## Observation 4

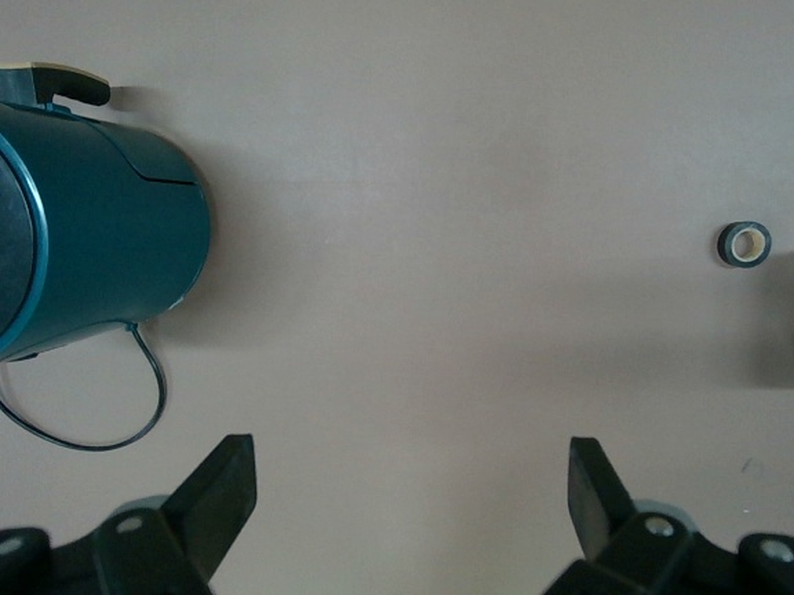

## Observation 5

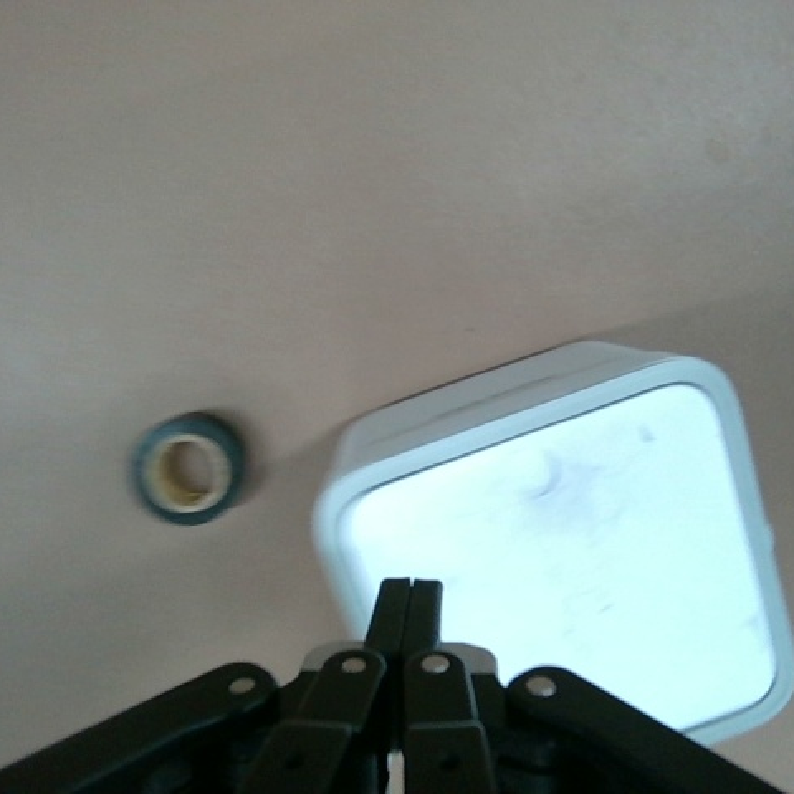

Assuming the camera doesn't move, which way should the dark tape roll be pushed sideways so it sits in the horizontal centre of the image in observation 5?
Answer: Right
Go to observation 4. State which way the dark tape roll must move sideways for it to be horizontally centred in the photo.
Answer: Left
